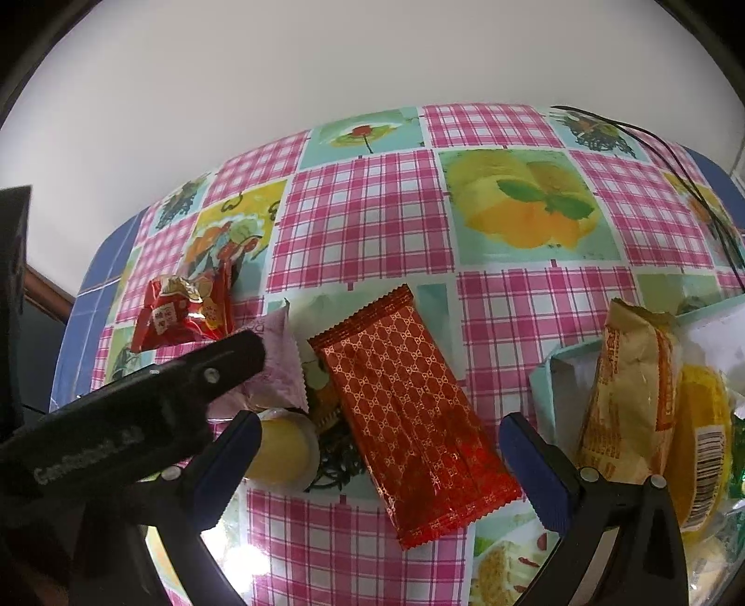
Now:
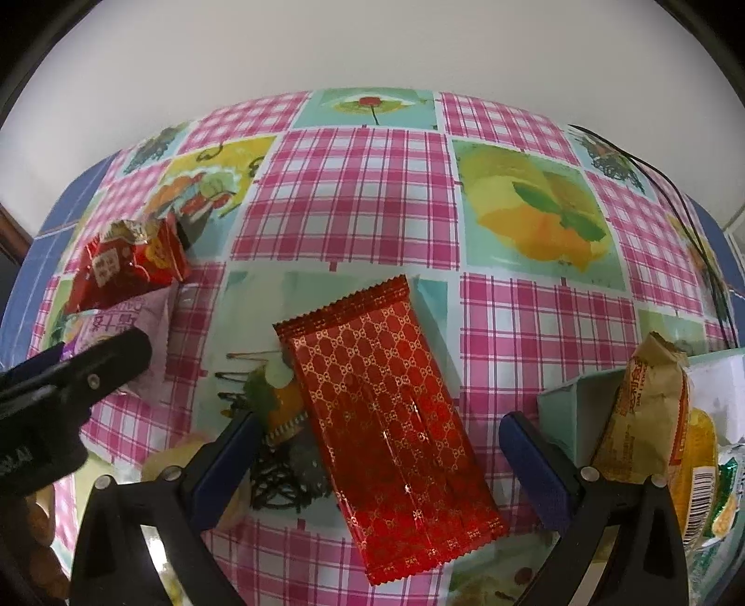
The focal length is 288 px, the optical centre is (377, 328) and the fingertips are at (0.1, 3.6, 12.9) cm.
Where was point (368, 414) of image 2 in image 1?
[387, 399]
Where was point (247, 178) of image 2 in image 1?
[269, 222]
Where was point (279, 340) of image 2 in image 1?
[314, 351]
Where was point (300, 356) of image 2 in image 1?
[330, 361]
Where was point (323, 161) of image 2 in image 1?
[330, 197]
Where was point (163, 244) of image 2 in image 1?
[209, 288]
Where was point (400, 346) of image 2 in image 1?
[407, 342]
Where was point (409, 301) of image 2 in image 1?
[412, 304]
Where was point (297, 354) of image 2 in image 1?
[328, 360]
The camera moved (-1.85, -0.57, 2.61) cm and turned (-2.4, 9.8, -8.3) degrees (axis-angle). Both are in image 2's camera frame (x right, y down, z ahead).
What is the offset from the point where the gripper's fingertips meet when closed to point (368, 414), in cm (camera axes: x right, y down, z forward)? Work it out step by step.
Match in image 1: (387, 399)
Lens distortion: small
Corrected for the turn = (387, 399) rotated by (2.4, -9.8, 8.3) degrees = (328, 384)
Shift in x = 328 - 368 = -40 px
Pixels from centre = 328 - 377 = -49 px
Depth = (focal length * move right - pixels from centre * move ahead) / shift = (288 * (-1.85) - (-49) * 2.61) / (-40) = (-532.8 - (-127.89)) / (-40) = -404.91 / (-40) = 10.1 cm
Right of the camera = (x - centre x) * depth / focal length = (368 - 377) * 10.1 / 288 = -0.3 cm
Down from the camera = (y - centre y) * depth / focal length = (414 - 328) * 10.1 / 288 = 3.0 cm
From the fingertips = (right, down, depth) - fingertips = (-0.3, 3.0, 10.1) - (0.1, 3.6, 12.9) = (-0.4, -0.6, -2.8) cm
Would closing now pinch that exact spot? maybe
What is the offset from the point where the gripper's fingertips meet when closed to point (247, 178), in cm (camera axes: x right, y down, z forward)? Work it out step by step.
Match in image 1: (269, 222)
Lens distortion: too large to triangulate
Depth by eye ≈ 16.1 cm
Right of the camera ≈ -8.8 cm
Down from the camera ≈ -10.2 cm
From the fingertips = (right, down, depth) - fingertips = (-8.8, -10.2, 16.1) - (0.1, 3.6, 12.9) = (-8.9, -13.8, 3.2) cm
Would closing now pinch that exact spot? no
